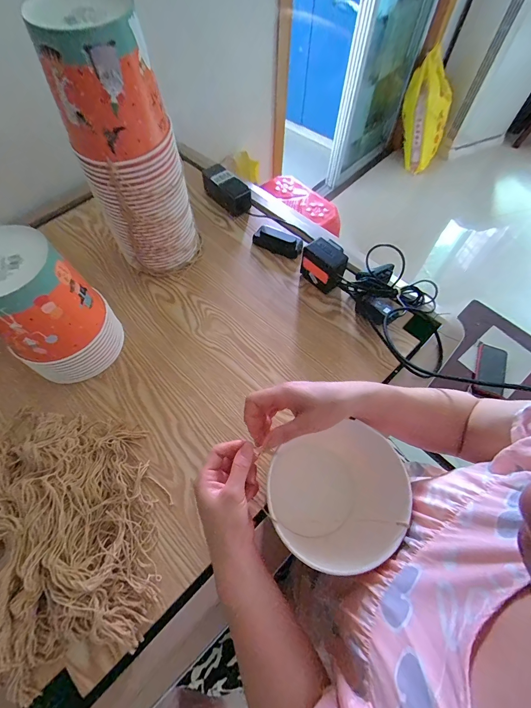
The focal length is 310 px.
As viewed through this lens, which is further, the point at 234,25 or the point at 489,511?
the point at 234,25

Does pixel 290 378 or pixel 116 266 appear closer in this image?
pixel 290 378

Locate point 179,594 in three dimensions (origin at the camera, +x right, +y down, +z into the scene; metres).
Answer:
(-0.117, 0.325, 0.383)

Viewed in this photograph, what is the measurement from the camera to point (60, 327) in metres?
0.440

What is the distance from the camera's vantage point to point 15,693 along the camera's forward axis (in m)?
0.316

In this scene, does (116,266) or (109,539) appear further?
(116,266)

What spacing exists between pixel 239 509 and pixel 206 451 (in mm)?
190

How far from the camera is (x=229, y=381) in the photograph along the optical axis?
54.4cm

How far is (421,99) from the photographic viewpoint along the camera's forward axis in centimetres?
208.8

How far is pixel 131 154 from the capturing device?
479 mm

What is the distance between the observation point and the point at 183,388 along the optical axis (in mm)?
534

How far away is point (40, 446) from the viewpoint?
420mm

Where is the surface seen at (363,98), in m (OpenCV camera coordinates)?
(0.623, -1.626, 2.182)

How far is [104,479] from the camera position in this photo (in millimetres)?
422

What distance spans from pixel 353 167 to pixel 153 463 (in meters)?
2.434

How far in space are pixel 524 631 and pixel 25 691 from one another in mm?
521

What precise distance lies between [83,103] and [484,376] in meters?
1.107

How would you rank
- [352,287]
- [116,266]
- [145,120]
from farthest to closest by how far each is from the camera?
[116,266]
[352,287]
[145,120]

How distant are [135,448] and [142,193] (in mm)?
417

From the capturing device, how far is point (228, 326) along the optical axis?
1.977 ft

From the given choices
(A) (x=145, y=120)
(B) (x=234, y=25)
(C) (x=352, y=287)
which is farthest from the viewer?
(B) (x=234, y=25)

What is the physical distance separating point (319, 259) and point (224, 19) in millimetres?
1102

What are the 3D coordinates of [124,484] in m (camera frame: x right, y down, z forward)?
(-0.208, 0.196, 0.430)
